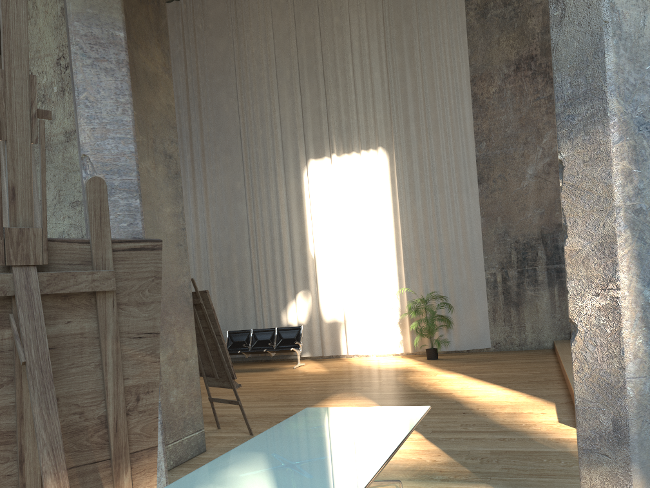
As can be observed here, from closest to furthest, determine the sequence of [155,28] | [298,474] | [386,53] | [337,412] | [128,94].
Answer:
[298,474] → [128,94] → [337,412] → [155,28] → [386,53]

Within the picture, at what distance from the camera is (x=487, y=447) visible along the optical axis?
4555 mm

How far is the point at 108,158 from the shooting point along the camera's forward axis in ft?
11.6

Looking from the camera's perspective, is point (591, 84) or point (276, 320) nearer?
point (591, 84)

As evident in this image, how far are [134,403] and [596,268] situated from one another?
2.11 meters

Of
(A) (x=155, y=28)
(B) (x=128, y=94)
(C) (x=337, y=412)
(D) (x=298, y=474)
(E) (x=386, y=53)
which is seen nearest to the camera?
(D) (x=298, y=474)

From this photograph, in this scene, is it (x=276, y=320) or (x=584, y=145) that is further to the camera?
(x=276, y=320)

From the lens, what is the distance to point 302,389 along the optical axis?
845 centimetres

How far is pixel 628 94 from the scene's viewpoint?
2597mm

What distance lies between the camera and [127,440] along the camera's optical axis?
4.66 feet

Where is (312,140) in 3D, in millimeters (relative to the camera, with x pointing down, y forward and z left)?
(-2247, 12849, 269)

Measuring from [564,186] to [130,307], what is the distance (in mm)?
2174

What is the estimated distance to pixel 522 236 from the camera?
1136 centimetres

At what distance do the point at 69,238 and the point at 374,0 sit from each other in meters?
12.4

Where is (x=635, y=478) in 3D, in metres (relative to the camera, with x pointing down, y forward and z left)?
(1.03, 2.40, -1.38)

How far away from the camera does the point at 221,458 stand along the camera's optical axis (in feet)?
9.55

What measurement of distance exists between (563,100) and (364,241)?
377 inches

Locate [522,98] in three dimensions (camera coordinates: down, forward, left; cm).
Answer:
(-281, 1156, -387)

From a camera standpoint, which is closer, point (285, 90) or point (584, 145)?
point (584, 145)

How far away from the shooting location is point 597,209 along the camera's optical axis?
2.60 m

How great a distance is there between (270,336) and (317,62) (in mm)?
6015

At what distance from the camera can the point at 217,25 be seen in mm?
13831

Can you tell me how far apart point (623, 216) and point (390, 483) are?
2.22m
